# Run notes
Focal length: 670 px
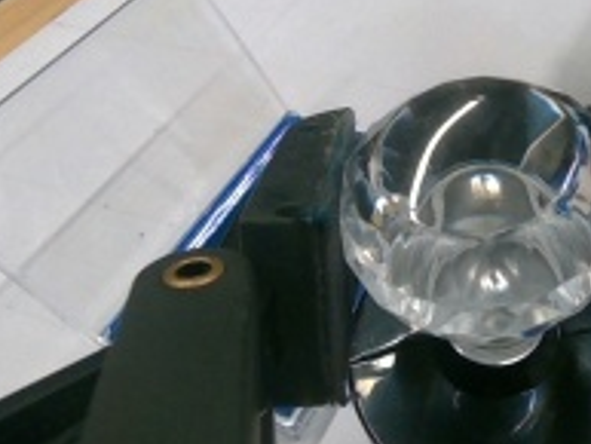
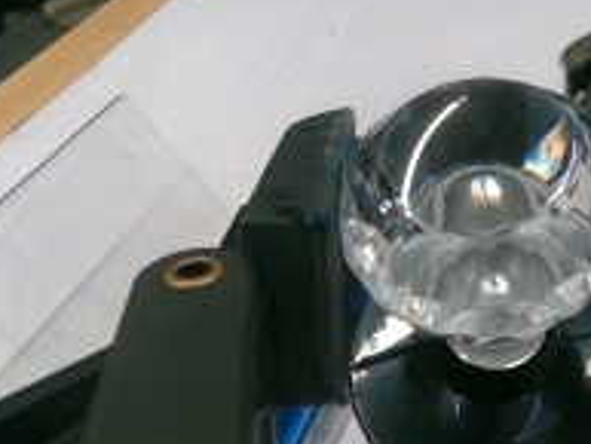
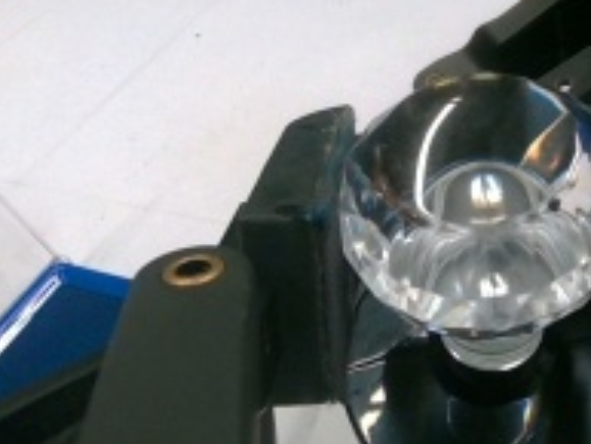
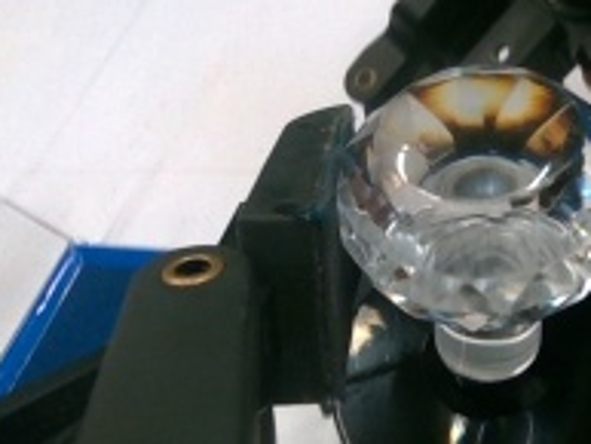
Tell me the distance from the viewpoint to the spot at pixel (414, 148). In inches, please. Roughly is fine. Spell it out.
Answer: Three inches
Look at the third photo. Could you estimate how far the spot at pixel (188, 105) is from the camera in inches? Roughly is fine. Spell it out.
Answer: Fifteen inches
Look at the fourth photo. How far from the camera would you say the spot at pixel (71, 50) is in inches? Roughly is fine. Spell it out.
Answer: Sixteen inches
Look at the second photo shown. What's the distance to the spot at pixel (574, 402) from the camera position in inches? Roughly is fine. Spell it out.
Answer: Four inches
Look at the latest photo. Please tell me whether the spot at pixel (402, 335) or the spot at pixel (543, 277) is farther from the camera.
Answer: The spot at pixel (402, 335)
